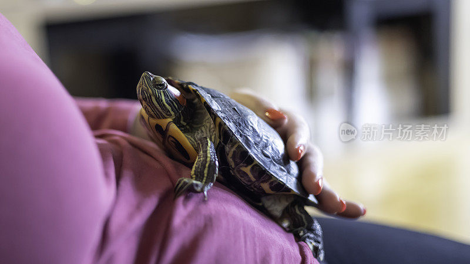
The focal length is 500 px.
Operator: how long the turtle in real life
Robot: Around 7.5 inches
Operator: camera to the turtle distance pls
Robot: Around 14.6 inches
